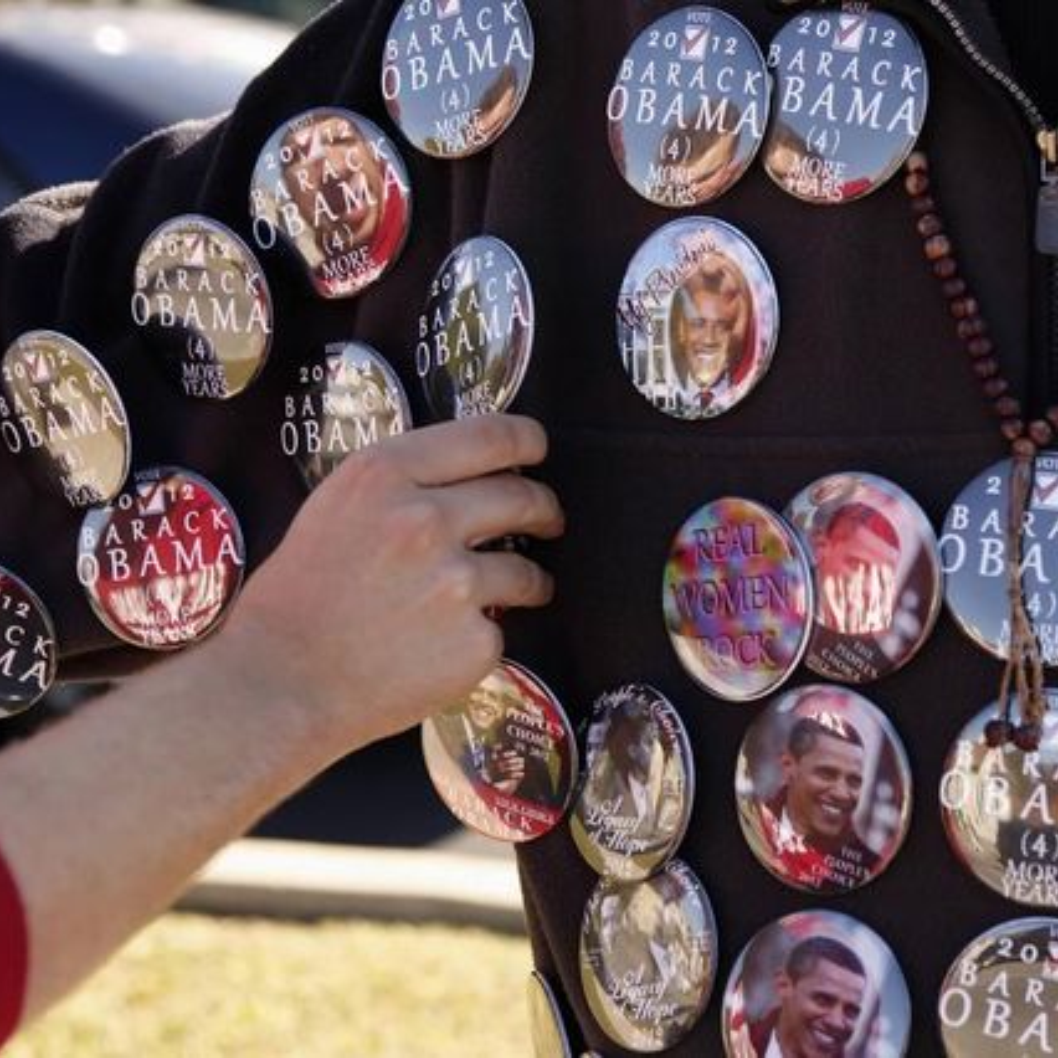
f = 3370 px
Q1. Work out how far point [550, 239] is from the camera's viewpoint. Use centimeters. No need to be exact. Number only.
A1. 126

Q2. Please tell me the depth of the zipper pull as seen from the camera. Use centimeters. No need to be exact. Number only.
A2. 117

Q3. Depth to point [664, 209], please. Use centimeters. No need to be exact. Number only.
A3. 124

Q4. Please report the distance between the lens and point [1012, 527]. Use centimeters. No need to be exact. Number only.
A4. 118

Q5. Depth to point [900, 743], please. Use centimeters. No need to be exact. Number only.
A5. 121

